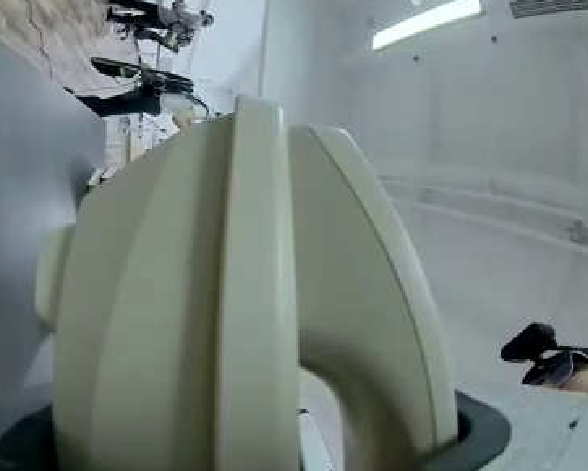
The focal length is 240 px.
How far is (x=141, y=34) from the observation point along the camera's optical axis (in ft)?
9.905

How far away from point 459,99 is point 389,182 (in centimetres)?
116.0

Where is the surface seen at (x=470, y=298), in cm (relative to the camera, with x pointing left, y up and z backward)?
(-175.1, -59.3, -215.0)

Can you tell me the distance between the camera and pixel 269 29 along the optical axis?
8.793ft

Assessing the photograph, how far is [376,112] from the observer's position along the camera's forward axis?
9.720 feet

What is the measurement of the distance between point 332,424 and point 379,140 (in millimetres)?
4419

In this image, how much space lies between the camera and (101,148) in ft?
2.835

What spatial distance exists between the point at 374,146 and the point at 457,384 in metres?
2.954

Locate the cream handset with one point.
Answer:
[224,326]

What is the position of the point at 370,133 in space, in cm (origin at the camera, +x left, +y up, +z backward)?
(-101.7, 133.8, -310.1)

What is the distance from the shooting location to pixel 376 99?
9.623 ft

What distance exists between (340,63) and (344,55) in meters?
0.233

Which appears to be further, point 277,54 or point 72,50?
point 277,54

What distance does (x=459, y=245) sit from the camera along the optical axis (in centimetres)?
225.9

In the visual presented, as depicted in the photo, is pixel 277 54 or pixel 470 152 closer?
pixel 470 152

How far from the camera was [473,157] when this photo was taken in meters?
2.035

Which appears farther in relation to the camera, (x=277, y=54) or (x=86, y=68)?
(x=277, y=54)

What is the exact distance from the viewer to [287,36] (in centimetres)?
279.6
